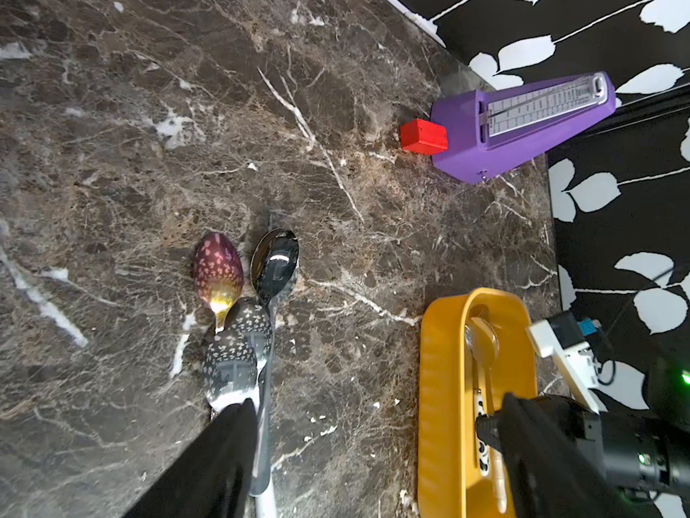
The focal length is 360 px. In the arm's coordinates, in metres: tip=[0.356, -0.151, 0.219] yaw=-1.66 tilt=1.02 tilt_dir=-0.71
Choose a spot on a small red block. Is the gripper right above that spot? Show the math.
Small red block: at (422, 136)
Where the gripper would land: (156, 362)
Gap right in the image ~ 0.237 m
Gap up in the image ~ 0.224 m
Image right, in the arm's axes = (cos(yaw), sin(yaw)) = (cos(-1.66), sin(-1.66)) = (-0.089, -0.996)
Image up, in the arm's axes = (-sin(yaw), cos(yaw)) = (0.996, -0.089)
Move = gap right * image right + gap up * image up = 0.237 * (-0.089, -0.996) + 0.224 * (0.996, -0.089) = (0.202, -0.256) m
Goal = tip + move = (0.356, -0.151) + (0.202, -0.256) = (0.558, -0.407) m
Length of the move = sqrt(0.202**2 + (-0.256)**2) = 0.326 m
Lined up (within 0.02 m)? 0.326 >= 0.02, so no
